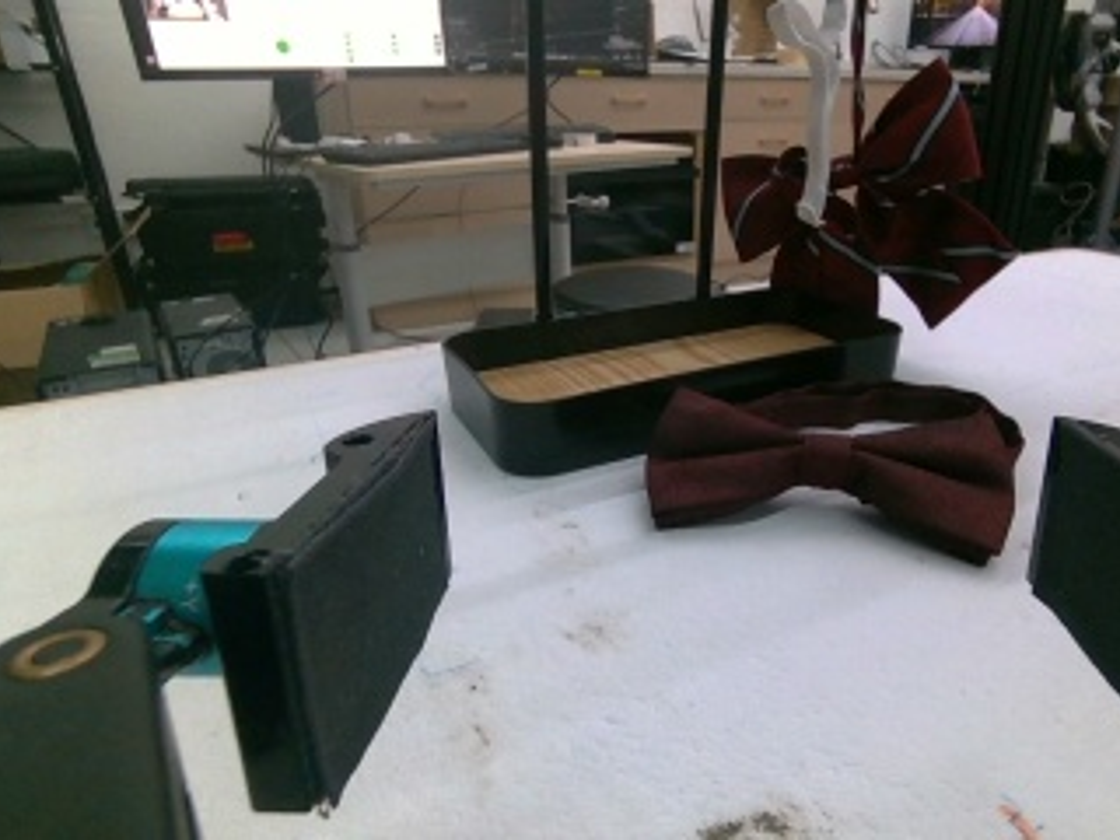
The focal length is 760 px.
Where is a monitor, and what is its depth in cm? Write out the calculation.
Location: (204, 40)
Opposite edges: (131, 40), (442, 40)
Apparent size = 442 - 131 = 311 px
Actual size ~ 58.6 cm
Distance from the camera = focal length * actual size / apparent size = 760 * 58.6 / 311 = 143.2 cm
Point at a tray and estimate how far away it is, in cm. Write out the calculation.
Location: (610, 362)
Opposite edges: (455, 410), (898, 348)
Apparent size = sqrt((898 - 455)**2 + (410 - 348)**2) = 447 px
Actual size ~ 20.1 cm
Distance from the camera = focal length * actual size / apparent size = 760 * 20.1 / 447 = 34.2 cm
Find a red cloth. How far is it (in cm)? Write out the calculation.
Location: (729, 456)
Opposite edges: (653, 440), (1011, 480)
Apparent size = sqrt((1011 - 653)**2 + (480 - 440)**2) = 360 px
Actual size ~ 12.2 cm
Distance from the camera = focal length * actual size / apparent size = 760 * 12.2 / 360 = 25.8 cm
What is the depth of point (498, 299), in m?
2.467
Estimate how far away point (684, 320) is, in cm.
40.5
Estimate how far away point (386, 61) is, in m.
1.589
